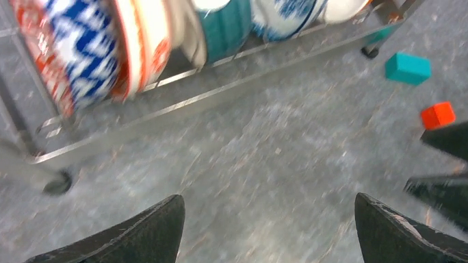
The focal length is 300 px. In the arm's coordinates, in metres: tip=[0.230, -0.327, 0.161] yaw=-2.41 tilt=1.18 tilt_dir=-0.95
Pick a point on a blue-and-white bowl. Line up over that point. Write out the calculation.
Blue-and-white bowl: pixel (85, 35)
Where the gripper would land: (228, 226)
Offset right in the image: about -0.105 m
Offset up in the image: about 0.098 m
Image right, in the arm's axes = (cos(yaw), sin(yaw)) = (cos(-2.41), sin(-2.41)) = (-0.744, -0.668)
Image up, in the arm's axes = (-sin(yaw), cos(yaw)) = (0.668, -0.744)
Move = offset right * image right + offset up * image up = -0.105 * (-0.744, -0.668) + 0.098 * (0.668, -0.744) = (0.144, -0.003) m
New position = tip + move = (0.230, -0.327) + (0.144, -0.003) = (0.374, -0.330) m
Distance to move = sqrt(0.144^2 + (-0.003)^2) = 0.144 m
Lined up before moving (within 0.02 m)? 0.144 >= 0.02, so no
